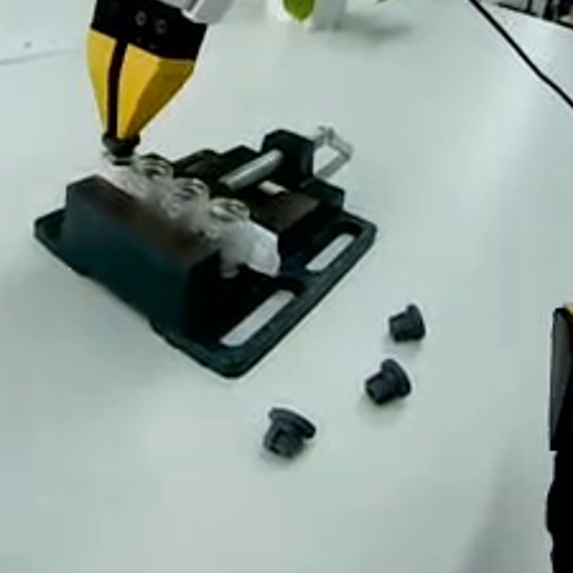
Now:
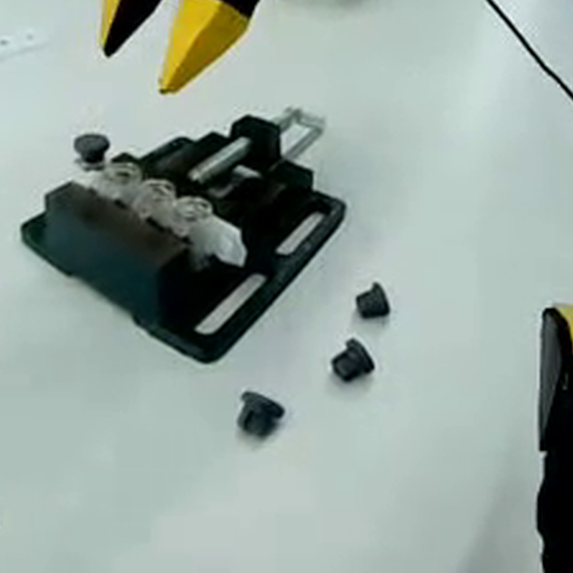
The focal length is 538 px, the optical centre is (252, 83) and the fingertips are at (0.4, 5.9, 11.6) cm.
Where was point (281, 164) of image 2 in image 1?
[313, 181]
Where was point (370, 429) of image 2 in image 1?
[402, 451]
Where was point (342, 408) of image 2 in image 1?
[374, 430]
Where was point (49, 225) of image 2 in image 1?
[67, 221]
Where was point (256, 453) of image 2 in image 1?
[282, 471]
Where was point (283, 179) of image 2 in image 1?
[316, 196]
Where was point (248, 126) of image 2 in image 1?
[280, 139]
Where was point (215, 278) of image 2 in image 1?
[243, 289]
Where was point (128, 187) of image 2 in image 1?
[158, 184]
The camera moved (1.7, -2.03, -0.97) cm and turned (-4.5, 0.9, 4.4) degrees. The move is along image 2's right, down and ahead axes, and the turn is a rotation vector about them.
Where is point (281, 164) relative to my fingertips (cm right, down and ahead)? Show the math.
In image 1: (313, 181)
Lens distortion: small
Without the rotation = (313, 181) rotated by (4.5, -0.9, -4.4) degrees = (309, 133)
Disparity in y = 133 − 164 = -31 px
Pixels from centre = 133 − 83 = 50 px
Depth = (focal length × move down − pixels from centre × move ahead) ÷ disparity = (538 × (-2.03) − 50 × (-0.97)) ÷ (-31) = (-1092.14 − (-48.5)) ÷ (-31) = -1043.64 ÷ (-31) = 33.7 cm
Right of the camera = (x − centre x) × depth ÷ focal length = (281 − 252) × 33.7 ÷ 538 = 1.8 cm
Down from the camera = (y − centre y) × depth ÷ focal length = (164 − 83) × 33.7 ÷ 538 = 5.1 cm
Offset = (right, down, depth) − fingertips = (1.8, 5.1, 33.7) − (0.4, 5.9, 11.6) = (1.4, -0.8, 22.1) cm
Between the fingers? no
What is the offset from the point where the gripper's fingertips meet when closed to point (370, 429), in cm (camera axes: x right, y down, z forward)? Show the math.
In image 1: (402, 451)
Lens distortion: too large to triangulate
Depth ≈ 18.8 cm
Right of the camera ≈ 5.0 cm
Down from the camera ≈ 14.5 cm
Offset = (right, down, depth) − fingertips = (5.0, 14.5, 18.8) − (0.4, 5.9, 11.6) = (4.6, 8.6, 7.2) cm
Between the fingers? no
